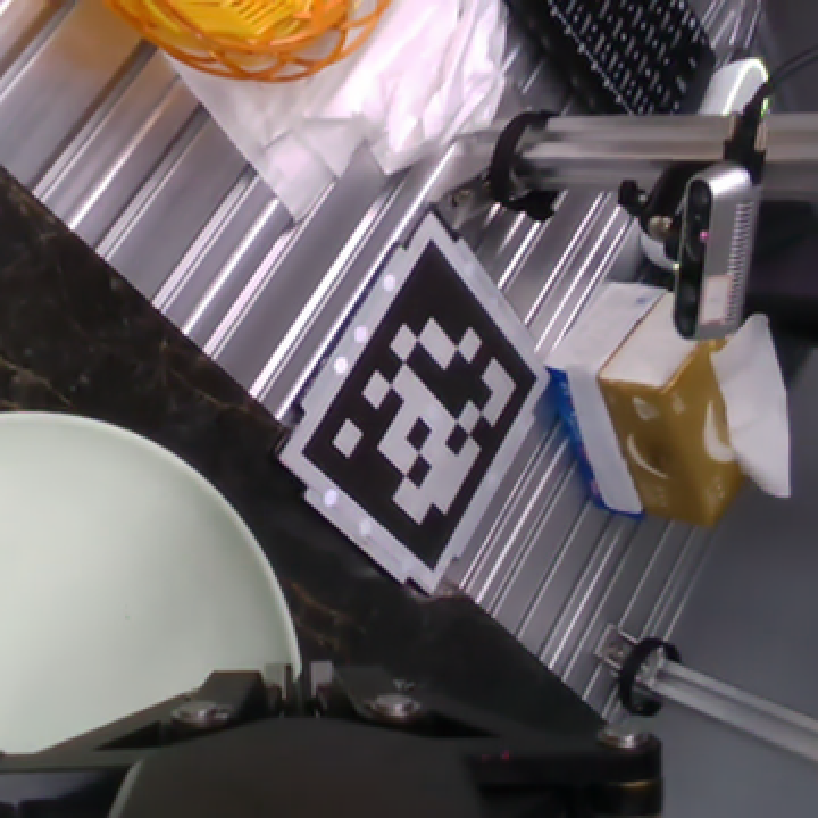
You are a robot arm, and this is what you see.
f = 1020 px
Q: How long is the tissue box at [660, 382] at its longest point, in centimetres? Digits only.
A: 15.1
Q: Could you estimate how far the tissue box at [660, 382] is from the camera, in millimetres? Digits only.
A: 646
